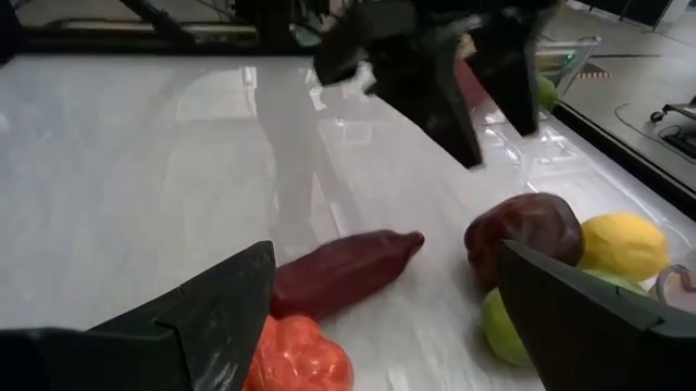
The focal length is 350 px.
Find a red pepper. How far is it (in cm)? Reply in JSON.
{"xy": [359, 262], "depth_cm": 23.4}
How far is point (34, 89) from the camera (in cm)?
43.4
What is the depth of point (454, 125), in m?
0.202
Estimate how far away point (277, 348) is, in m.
0.158
